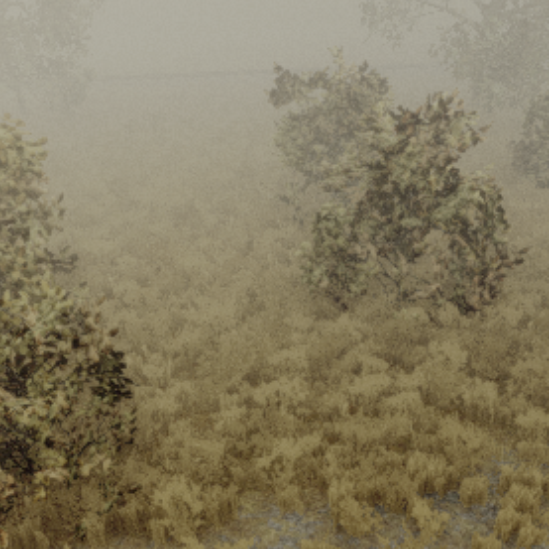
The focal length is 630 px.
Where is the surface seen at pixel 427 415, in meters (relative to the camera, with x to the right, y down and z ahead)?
(1.94, 1.82, 7.93)

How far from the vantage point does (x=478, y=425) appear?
8223mm

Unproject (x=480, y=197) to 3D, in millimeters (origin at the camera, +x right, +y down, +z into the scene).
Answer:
(3063, -1057, 9918)

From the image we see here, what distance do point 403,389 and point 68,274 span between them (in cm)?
659

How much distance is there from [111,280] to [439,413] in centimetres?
694

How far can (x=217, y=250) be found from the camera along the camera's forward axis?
13618mm

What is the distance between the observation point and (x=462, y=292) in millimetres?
10749

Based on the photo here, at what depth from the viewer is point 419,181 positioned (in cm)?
1037

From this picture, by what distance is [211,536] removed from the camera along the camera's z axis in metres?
6.13

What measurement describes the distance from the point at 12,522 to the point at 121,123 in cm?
2405

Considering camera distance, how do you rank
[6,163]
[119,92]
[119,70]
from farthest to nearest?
1. [119,70]
2. [119,92]
3. [6,163]

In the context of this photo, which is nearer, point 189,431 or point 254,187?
point 189,431

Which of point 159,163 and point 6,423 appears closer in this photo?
point 6,423

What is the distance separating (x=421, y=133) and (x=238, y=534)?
6.69 metres

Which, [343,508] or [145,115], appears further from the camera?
[145,115]

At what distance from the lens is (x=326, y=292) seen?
1073 cm

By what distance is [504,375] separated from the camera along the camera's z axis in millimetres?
9165

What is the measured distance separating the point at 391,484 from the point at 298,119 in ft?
35.4

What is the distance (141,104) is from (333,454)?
30298 mm

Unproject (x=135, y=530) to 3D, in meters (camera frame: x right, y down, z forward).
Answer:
(-1.48, 2.72, 6.33)

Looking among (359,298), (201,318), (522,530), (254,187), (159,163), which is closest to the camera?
(522,530)

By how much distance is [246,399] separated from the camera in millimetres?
8574
